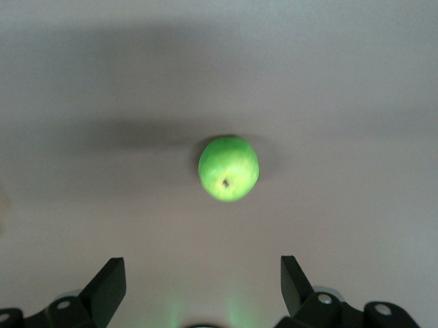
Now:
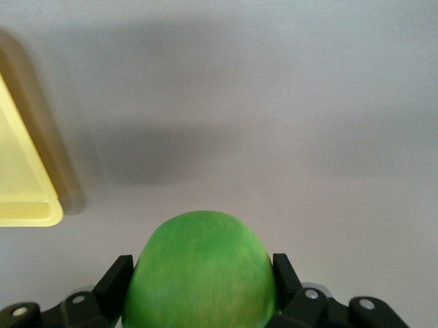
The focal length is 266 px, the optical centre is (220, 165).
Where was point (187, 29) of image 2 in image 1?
[66, 93]
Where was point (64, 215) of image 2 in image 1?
out of view
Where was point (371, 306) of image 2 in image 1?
on the gripper
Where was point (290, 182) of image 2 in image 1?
[175, 210]
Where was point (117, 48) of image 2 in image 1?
[9, 105]
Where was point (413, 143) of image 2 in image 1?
[266, 179]
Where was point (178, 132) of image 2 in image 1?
[72, 171]
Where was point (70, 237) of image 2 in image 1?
out of view
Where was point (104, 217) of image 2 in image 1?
[17, 242]
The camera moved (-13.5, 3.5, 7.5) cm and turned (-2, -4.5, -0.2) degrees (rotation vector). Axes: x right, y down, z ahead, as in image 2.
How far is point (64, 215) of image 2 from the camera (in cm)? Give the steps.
Same point in image 1: out of view, so can't triangulate
Depth ≈ 41.6 cm
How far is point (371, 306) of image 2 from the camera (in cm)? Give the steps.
Same point in image 1: it moves with the camera, so can't triangulate
Depth ≈ 9.6 cm
